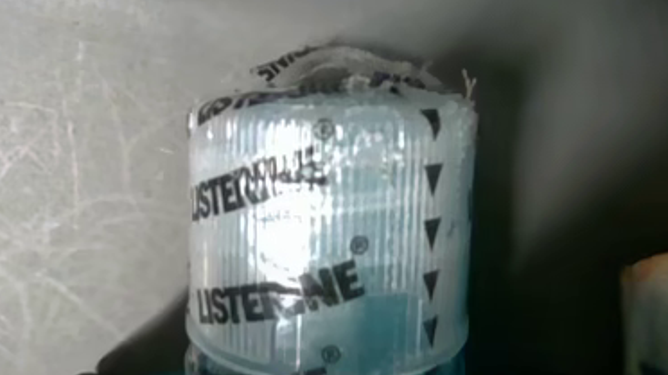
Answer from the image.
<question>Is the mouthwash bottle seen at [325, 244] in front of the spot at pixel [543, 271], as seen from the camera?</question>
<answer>Yes.</answer>
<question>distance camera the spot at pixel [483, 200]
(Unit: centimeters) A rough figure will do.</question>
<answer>9 cm.</answer>
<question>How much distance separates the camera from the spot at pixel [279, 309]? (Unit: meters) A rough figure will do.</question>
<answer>0.07 m.</answer>
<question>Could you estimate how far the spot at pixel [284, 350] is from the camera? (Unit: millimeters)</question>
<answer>69 mm.</answer>
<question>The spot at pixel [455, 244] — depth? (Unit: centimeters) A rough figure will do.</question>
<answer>7 cm.</answer>
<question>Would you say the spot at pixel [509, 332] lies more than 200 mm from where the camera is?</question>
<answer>No.</answer>
